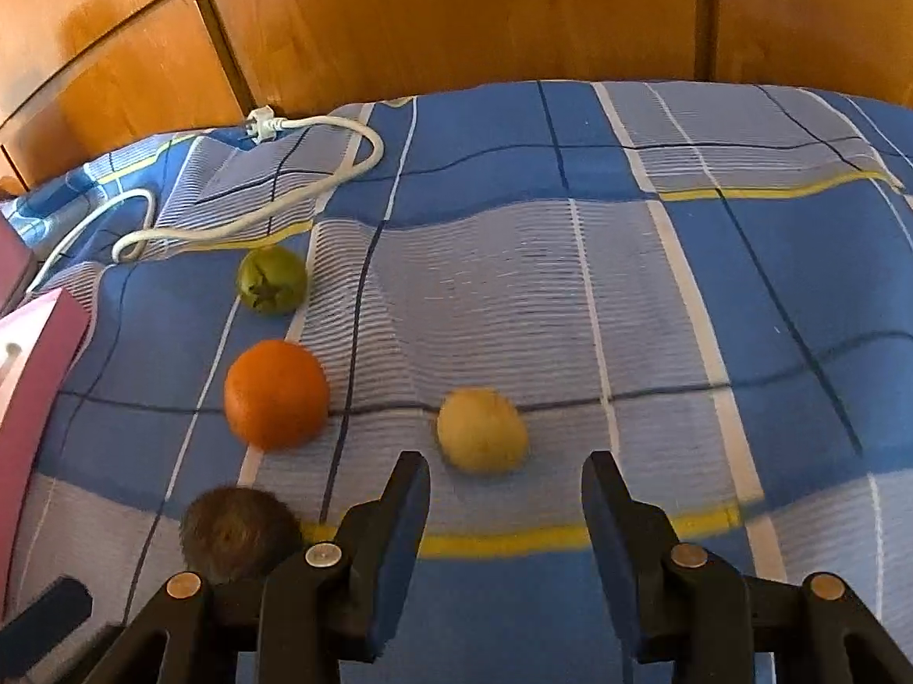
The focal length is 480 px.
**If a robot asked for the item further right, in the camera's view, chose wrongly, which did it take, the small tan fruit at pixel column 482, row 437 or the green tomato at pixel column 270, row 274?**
The green tomato

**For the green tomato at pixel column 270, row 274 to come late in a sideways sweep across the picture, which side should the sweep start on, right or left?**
Right

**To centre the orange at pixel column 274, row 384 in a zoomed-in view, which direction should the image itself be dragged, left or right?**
Right

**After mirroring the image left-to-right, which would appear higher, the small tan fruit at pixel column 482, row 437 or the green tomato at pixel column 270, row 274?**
The green tomato

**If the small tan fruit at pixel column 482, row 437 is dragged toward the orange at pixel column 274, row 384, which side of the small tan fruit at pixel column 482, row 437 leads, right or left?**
Left

